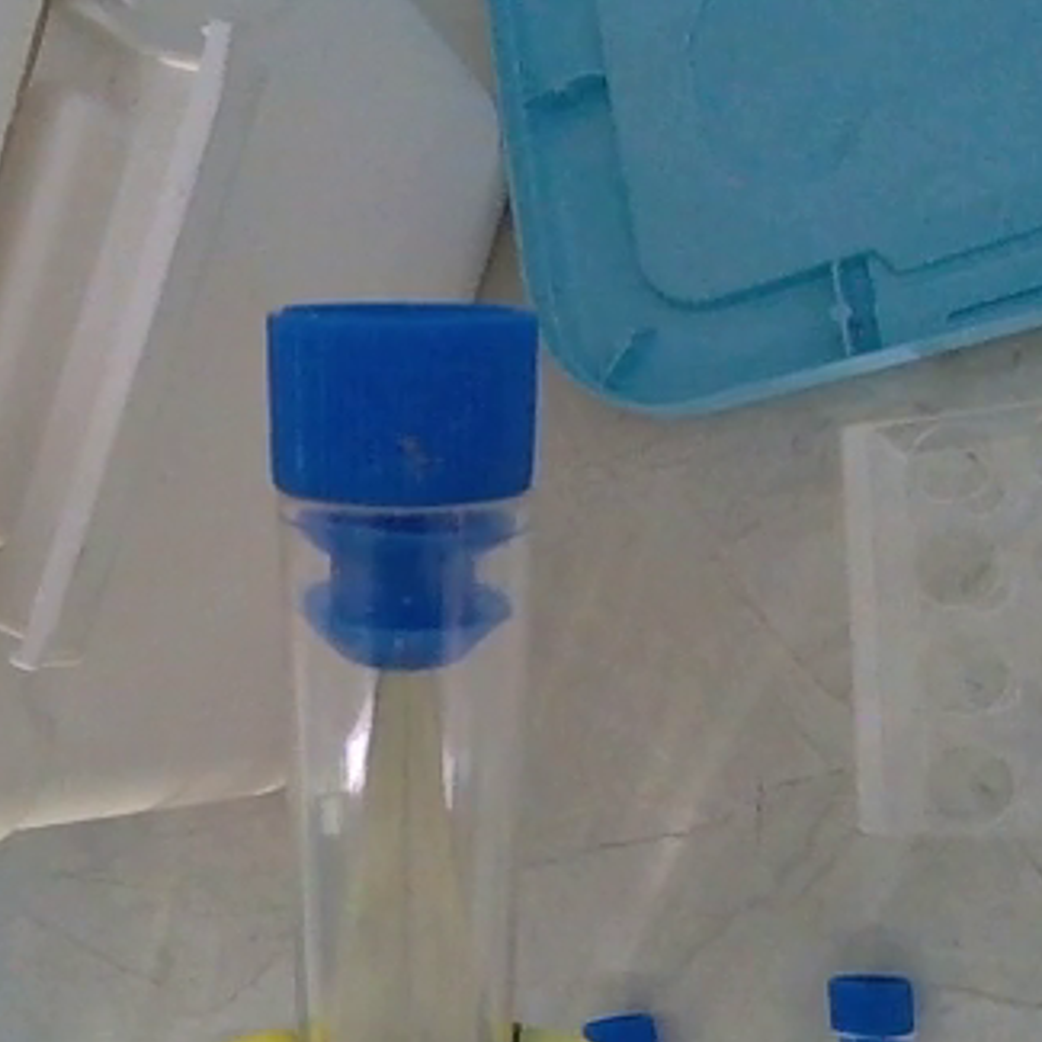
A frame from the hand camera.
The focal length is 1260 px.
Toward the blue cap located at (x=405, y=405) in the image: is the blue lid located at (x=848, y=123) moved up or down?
Down

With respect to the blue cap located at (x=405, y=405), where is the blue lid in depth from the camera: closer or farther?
Farther

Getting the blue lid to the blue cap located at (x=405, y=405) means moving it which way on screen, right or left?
Left

